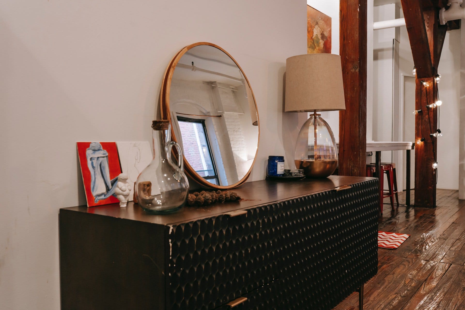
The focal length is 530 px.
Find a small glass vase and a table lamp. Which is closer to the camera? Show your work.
Small glass vase: pixel (162, 175), depth ≈ 177.2 cm
Table lamp: pixel (314, 97), depth ≈ 272.1 cm
Depths: 177.2 < 272.1
Answer: small glass vase
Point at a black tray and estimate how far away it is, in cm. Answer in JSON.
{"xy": [285, 178], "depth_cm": 264.6}
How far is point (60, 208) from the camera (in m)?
1.856
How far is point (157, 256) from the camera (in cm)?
160.8
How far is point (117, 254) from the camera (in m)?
1.689
